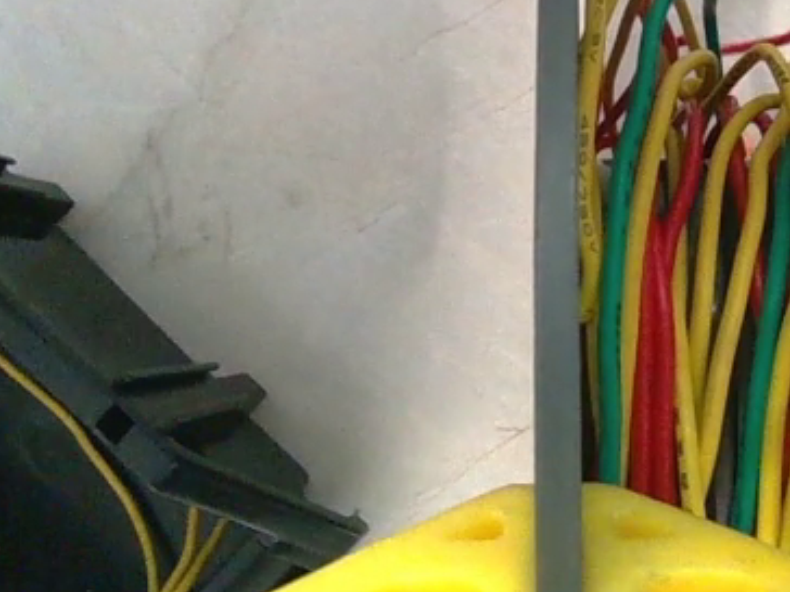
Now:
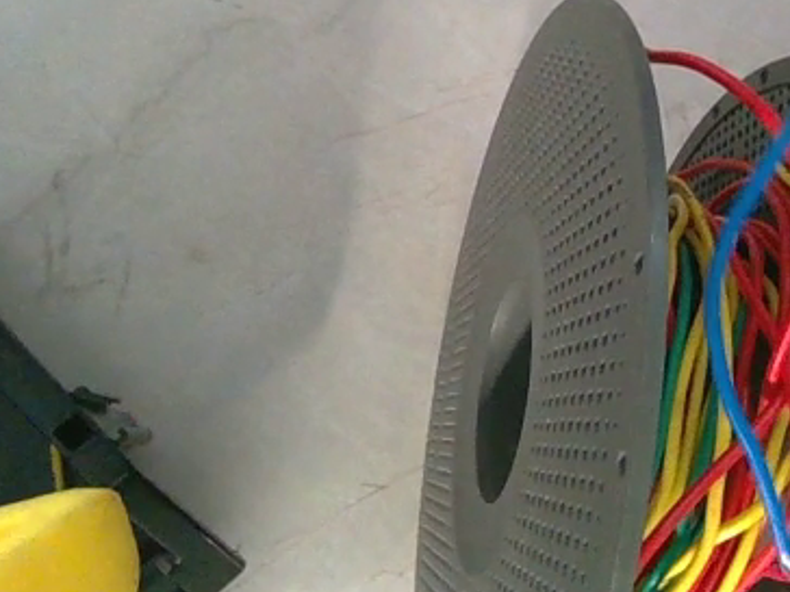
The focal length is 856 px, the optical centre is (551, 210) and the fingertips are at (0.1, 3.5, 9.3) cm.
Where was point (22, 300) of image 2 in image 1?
[139, 268]
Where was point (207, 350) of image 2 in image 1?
[317, 298]
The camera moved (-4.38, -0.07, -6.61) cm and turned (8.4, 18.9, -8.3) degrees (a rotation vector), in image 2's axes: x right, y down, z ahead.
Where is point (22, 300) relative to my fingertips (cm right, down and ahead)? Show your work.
Same point in image 1: (139, 268)
Lens distortion: small
With the camera's turn undone = (139, 268) rotated by (-8.4, -18.9, 8.3) degrees = (-323, 327)
Shift in x = -323 − 22 = -345 px
Pixels from centre = -323 − 551 = -874 px
Depth = (focal length × move right − pixels from centre × move ahead) / shift = (856 × (-4.38) − (-874) × (-6.61)) / (-345) = (-3749.28 − 5777.14) / (-345) = -9526.42 / (-345) = 27.6 cm
Right of the camera ≈ -17.3 cm
Down from the camera ≈ 2.9 cm
Offset = (right, down, depth) − fingertips = (-17.3, 2.9, 27.6) − (0.1, 3.5, 9.3) = (-17.4, -0.6, 18.3) cm
Between the fingers? no
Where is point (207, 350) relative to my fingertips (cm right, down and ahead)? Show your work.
Same point in image 1: (317, 298)
Lens distortion: small
With the camera's turn undone = (317, 298) rotated by (-8.4, -18.9, 8.3) degrees = (-65, 390)
Shift in x = -65 − 207 = -272 px
Pixels from centre = -65 − 551 = -616 px
Depth = (focal length × move right − pixels from centre × move ahead) / shift = (856 × (-4.38) − (-616) × (-6.61)) / (-272) = (-3749.28 − 4071.76) / (-272) = -7821.04 / (-272) = 28.8 cm
Right of the camera = (x − centre x) × depth / focal length = (207 − 551) × 28.8 / 856 = -11.6 cm
Down from the camera = (y − centre y) × depth / focal length = (350 − 210) × 28.8 / 856 = 4.7 cm
Offset = (right, down, depth) − fingertips = (-11.6, 4.7, 28.8) − (0.1, 3.5, 9.3) = (-11.7, 1.2, 19.5) cm
Between the fingers? no
